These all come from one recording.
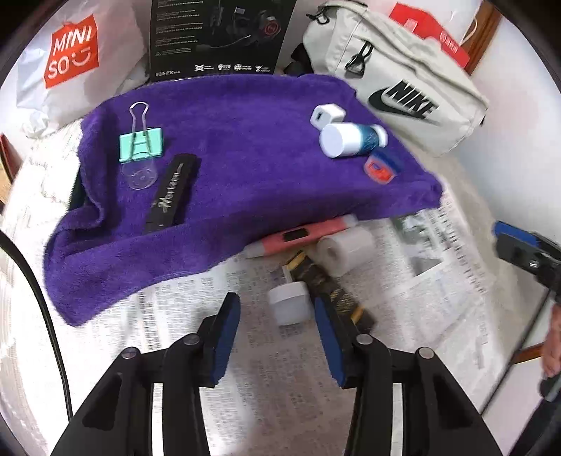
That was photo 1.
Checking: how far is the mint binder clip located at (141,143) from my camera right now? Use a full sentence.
The mint binder clip located at (141,143) lies at roughly 149 millimetres from the camera.

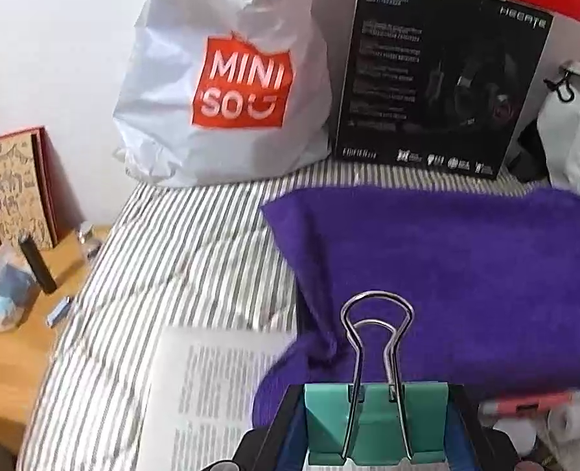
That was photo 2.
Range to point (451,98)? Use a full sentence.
The z-distance from the camera to point (451,98) is 404 millimetres.

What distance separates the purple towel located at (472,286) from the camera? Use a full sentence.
The depth of the purple towel located at (472,286) is 316 millimetres.

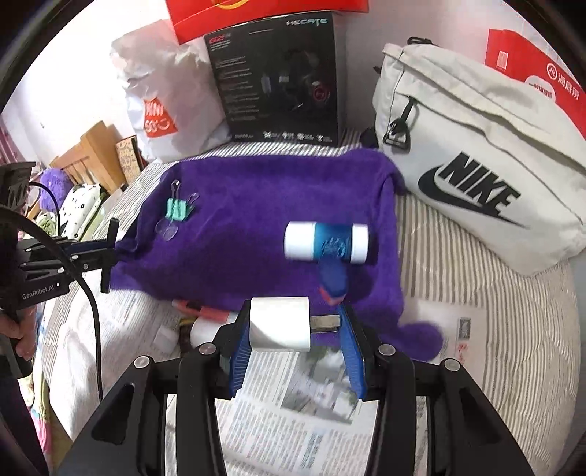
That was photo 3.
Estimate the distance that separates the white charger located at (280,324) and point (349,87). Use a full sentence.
Between the white charger located at (280,324) and point (349,87), the distance is 406 millimetres.

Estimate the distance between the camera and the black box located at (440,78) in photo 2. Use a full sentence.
From where the picture was taken, the black box located at (440,78) in photo 2 is about 390 millimetres away.

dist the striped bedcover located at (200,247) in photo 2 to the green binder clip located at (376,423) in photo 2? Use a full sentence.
In the real scene, the striped bedcover located at (200,247) in photo 2 and the green binder clip located at (376,423) in photo 2 are separated by 291 millimetres, point to point.

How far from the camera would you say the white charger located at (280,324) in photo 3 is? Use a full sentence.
The image puts the white charger located at (280,324) in photo 3 at a depth of 99 millimetres.

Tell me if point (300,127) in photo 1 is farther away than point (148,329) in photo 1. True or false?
True.

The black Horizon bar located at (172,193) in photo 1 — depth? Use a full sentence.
From where the picture was taken, the black Horizon bar located at (172,193) in photo 1 is about 136 millimetres away.

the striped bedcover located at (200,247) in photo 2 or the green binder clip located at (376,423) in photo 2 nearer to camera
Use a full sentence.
From the camera's viewpoint, the closer of the striped bedcover located at (200,247) in photo 2 and the green binder clip located at (376,423) in photo 2 is the green binder clip.

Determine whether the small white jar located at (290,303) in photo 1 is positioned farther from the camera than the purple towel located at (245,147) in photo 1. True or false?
False.

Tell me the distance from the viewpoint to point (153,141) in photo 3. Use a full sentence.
The depth of point (153,141) in photo 3 is 339 millimetres.

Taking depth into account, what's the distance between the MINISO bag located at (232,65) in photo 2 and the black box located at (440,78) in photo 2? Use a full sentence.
Taking depth into account, the MINISO bag located at (232,65) in photo 2 and the black box located at (440,78) in photo 2 are 219 millimetres apart.

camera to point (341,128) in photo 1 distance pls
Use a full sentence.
Point (341,128) in photo 1 appears at a camera distance of 181 millimetres.

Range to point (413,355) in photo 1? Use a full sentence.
Relative to the camera, point (413,355) in photo 1 sits at a depth of 67 millimetres.

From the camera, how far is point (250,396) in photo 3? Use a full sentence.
Along the camera's viewing axis, point (250,396) in photo 3 is 161 millimetres out.

